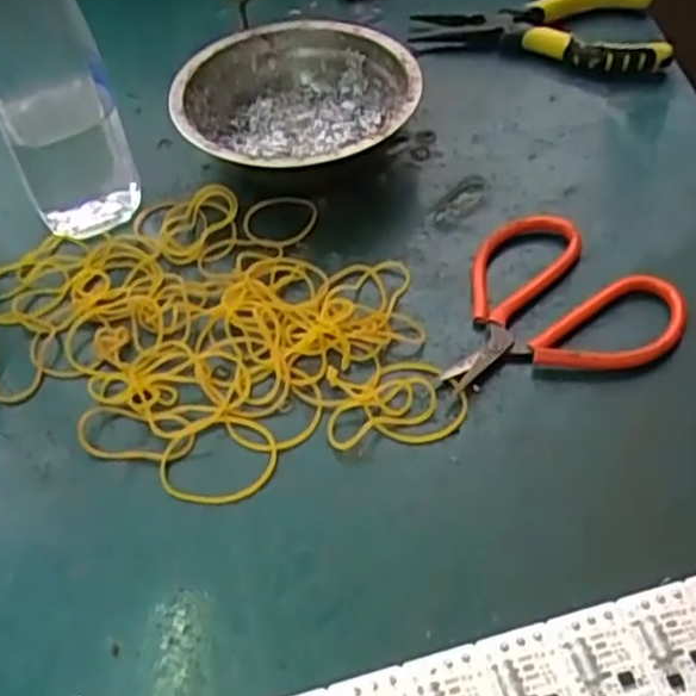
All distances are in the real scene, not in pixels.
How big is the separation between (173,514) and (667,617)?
180 millimetres

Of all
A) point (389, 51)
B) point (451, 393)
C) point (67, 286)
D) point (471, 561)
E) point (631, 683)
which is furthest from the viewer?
point (389, 51)

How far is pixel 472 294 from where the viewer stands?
36.7 centimetres

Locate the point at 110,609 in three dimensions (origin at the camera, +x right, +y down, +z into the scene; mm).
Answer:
(-85, 93, 280)

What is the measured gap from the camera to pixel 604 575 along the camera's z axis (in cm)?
27.7

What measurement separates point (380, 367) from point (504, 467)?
0.223 ft

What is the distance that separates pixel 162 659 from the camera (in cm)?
26.7

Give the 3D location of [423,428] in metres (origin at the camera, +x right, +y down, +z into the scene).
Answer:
(0.031, 0.033, 0.322)

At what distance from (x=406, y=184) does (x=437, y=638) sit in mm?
239

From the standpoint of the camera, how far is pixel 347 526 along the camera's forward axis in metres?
0.297

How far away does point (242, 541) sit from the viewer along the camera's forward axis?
29.4cm

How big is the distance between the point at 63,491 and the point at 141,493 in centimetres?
3.3

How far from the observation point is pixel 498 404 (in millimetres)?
327

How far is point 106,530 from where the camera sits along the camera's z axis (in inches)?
11.89

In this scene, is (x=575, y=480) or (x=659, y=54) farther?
(x=659, y=54)

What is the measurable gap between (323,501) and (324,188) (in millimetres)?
175

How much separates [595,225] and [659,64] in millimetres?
124

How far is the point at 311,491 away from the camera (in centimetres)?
30.6

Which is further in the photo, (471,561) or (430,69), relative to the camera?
(430,69)

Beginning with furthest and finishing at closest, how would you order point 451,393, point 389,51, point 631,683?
point 389,51
point 451,393
point 631,683

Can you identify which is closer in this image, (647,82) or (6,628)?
(6,628)

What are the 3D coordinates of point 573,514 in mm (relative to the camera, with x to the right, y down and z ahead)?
(85, 62, 296)

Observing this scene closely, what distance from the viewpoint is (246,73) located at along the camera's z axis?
441 mm
